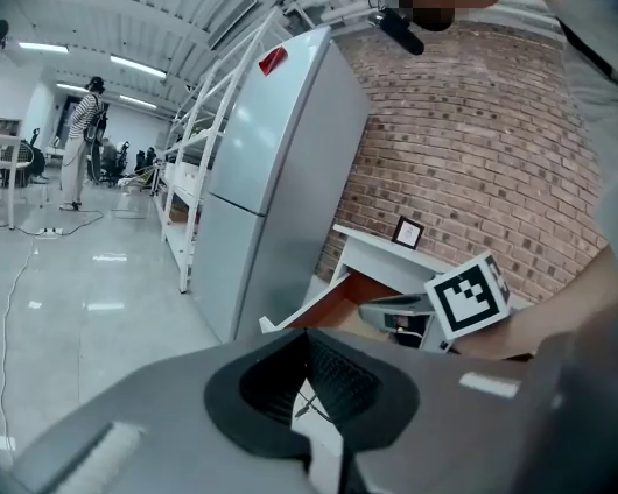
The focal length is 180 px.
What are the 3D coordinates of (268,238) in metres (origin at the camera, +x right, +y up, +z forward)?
(-0.156, 0.034, 0.670)

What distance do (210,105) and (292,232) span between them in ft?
5.260

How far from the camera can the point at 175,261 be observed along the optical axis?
4.304ft

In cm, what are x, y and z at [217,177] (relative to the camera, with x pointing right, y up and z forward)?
(-44.5, 33.7, 76.2)

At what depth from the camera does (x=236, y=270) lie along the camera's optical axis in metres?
0.667

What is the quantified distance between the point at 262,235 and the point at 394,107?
42.50 inches

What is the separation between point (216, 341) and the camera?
799mm

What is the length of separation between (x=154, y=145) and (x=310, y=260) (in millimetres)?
6258

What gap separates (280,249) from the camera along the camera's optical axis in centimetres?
75.0

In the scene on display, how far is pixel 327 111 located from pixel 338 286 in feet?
2.266

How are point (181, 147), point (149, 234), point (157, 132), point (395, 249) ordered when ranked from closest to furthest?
1. point (395, 249)
2. point (181, 147)
3. point (149, 234)
4. point (157, 132)

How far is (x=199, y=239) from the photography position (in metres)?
0.871

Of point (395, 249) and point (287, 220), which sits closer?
point (395, 249)

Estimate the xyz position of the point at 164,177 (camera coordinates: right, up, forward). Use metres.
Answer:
(-1.908, 0.912, 1.841)

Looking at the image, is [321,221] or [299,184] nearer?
[299,184]

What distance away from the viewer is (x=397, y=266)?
0.367 metres

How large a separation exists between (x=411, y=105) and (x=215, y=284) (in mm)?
1464

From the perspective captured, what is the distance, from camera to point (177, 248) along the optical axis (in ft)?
3.872

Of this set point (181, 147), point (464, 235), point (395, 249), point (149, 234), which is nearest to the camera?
point (395, 249)

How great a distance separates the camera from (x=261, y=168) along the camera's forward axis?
22.34 inches

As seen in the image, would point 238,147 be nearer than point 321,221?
Yes

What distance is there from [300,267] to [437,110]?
1.179 meters

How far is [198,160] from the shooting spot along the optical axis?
1874 millimetres
